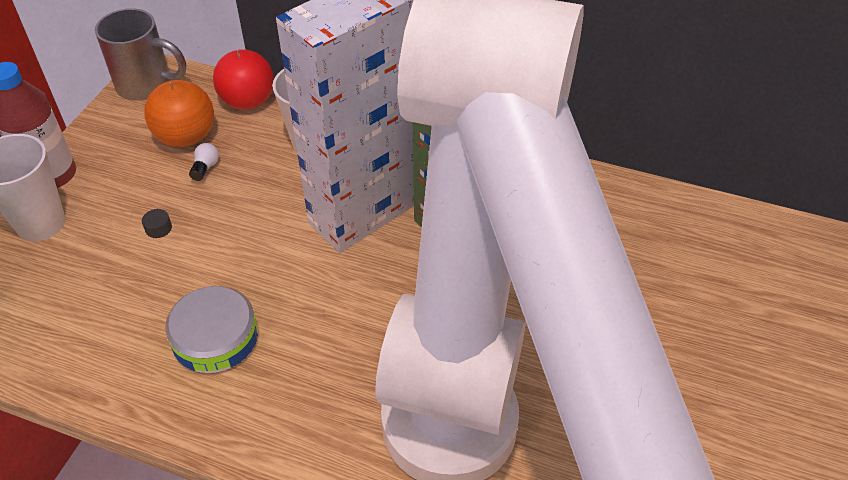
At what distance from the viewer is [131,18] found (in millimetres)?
1077

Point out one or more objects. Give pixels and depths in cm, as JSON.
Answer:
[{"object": "cap", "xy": [156, 223], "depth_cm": 93.5}, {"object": "can", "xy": [212, 329], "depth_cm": 82.3}]

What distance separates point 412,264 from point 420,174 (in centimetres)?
9.9

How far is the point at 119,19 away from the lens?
1074 millimetres

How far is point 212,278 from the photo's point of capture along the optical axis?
90.7cm

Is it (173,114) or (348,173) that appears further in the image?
(173,114)

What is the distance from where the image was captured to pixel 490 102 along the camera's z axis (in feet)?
1.74

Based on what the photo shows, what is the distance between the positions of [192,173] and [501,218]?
552 mm

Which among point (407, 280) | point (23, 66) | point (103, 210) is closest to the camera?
point (407, 280)

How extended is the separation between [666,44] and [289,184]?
1.809 ft

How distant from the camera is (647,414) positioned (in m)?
0.48

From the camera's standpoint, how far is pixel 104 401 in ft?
2.67

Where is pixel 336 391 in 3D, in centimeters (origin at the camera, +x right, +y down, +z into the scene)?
(-8.3, 14.4, 81.9)

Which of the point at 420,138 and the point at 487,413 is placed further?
the point at 420,138

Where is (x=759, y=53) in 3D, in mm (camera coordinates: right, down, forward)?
(439, -244, 1129)

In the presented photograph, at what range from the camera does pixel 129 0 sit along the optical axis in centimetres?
261.4

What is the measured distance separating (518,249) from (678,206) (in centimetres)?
50.8

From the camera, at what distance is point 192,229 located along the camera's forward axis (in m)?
0.95
